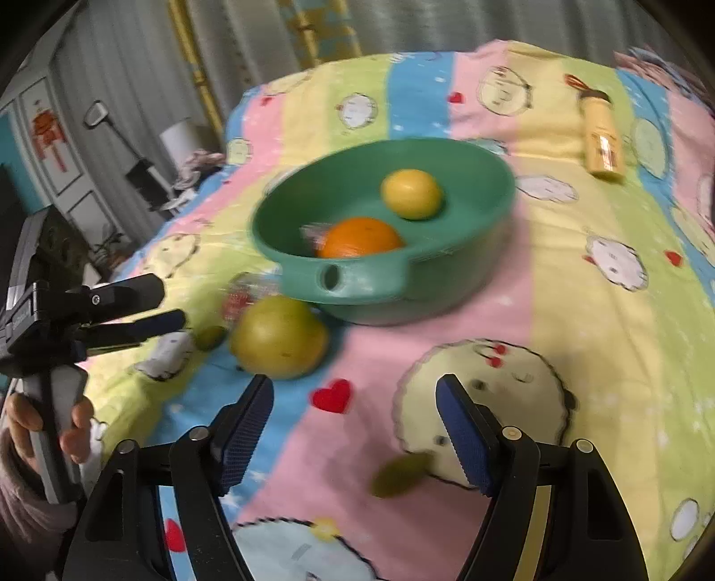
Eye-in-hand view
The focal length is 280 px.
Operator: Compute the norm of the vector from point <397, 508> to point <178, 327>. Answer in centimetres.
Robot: My estimate is 21.2 centimetres.
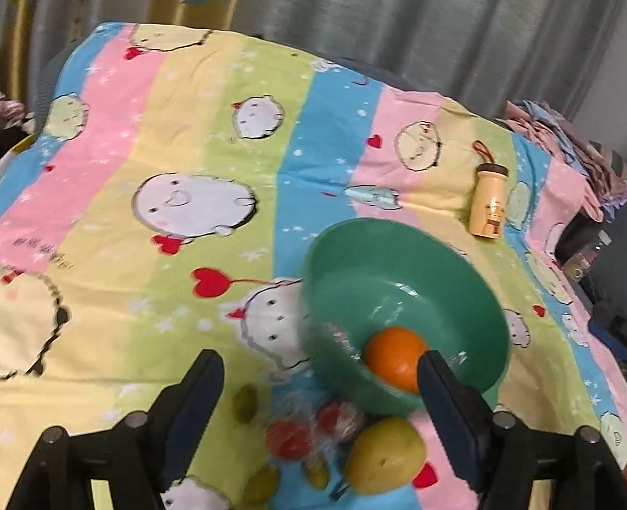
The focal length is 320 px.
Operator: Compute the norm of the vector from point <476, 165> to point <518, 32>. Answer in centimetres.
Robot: My estimate is 78.6 centimetres.
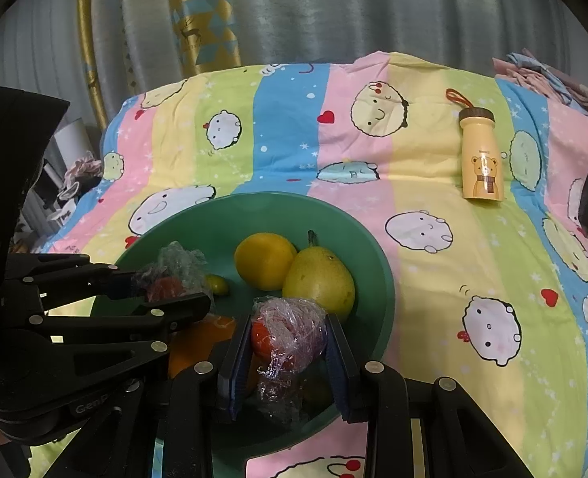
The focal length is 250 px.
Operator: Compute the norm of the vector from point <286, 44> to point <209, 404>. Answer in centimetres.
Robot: My estimate is 88.8 centimetres.
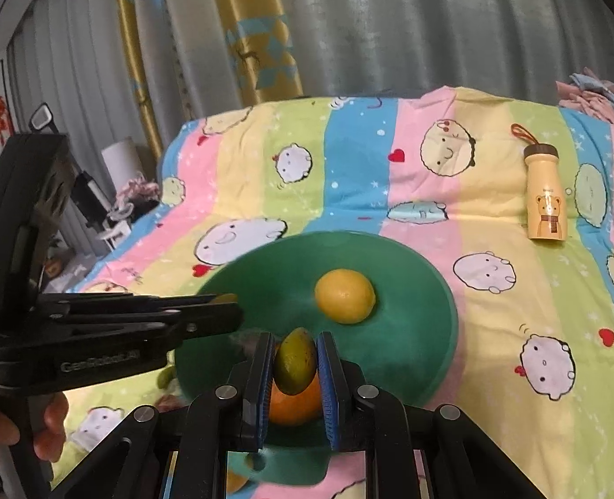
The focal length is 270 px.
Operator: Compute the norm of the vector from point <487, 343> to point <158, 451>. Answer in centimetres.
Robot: My estimate is 25.7 centimetres.
